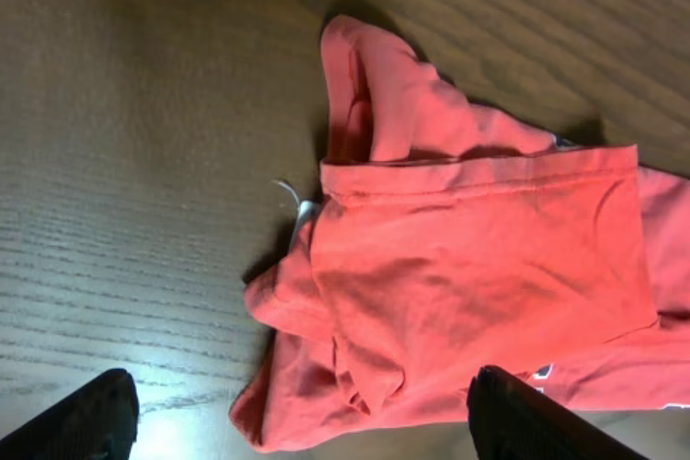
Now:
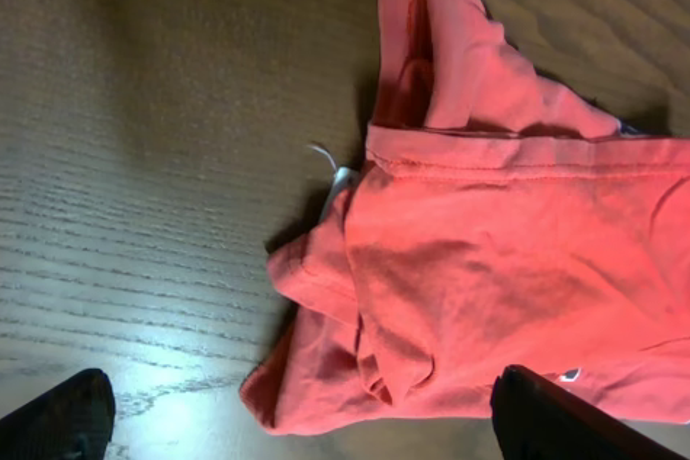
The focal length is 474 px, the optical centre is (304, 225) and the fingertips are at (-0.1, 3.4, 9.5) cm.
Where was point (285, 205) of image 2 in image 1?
[260, 232]
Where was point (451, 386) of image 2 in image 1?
[425, 393]
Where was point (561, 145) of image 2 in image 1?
[499, 164]
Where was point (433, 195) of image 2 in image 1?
[386, 219]
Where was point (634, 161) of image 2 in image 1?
[569, 171]
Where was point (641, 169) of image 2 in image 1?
[577, 177]
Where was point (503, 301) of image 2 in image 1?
[464, 309]
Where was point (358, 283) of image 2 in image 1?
[327, 305]
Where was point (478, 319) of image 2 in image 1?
[442, 329]
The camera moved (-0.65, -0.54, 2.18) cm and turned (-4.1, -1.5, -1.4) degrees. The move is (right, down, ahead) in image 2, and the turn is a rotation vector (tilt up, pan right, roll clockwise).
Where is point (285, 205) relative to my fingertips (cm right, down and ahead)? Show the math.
Match in image 1: (260, 232)
Lens distortion: small
Without the rotation = (260, 232) rotated by (4.1, 1.5, 1.4) degrees = (273, 197)
Parallax in x = 273 - 285 = -12 px
Pixels from centre = 273 - 304 = -31 px
Depth = (focal length * move right - pixels from centre * move ahead) / parallax = (474 * (-0.65) - (-31) * 2.18) / (-12) = (-308.1 - (-67.58)) / (-12) = -240.52 / (-12) = 20.0 cm
Right of the camera = (x - centre x) * depth / focal length = (285 - 304) * 20.0 / 474 = -0.8 cm
Down from the camera = (y - centre y) * depth / focal length = (205 - 225) * 20.0 / 474 = -0.8 cm
From the fingertips = (right, down, depth) - fingertips = (-0.8, -0.8, 20.0) - (-0.1, 3.4, 9.5) = (-0.7, -4.2, 10.5) cm
Between the fingers? no
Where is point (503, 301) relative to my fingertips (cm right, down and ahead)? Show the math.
Match in image 1: (464, 309)
Lens distortion: small
Without the rotation = (464, 309) rotated by (4.1, 1.5, 1.4) degrees = (475, 279)
Parallax in x = 475 - 503 = -28 px
Pixels from centre = 475 - 304 = 171 px
Depth = (focal length * move right - pixels from centre * move ahead) / parallax = (474 * (-0.65) - 171 * 2.18) / (-28) = (-308.1 - 372.78) / (-28) = -680.88 / (-28) = 24.3 cm
Right of the camera = (x - centre x) * depth / focal length = (503 - 304) * 24.3 / 474 = 10.2 cm
Down from the camera = (y - centre y) * depth / focal length = (301 - 225) * 24.3 / 474 = 3.9 cm
From the fingertips = (right, down, depth) - fingertips = (10.2, 3.9, 24.3) - (-0.1, 3.4, 9.5) = (10.3, 0.5, 14.8) cm
Between the fingers? no
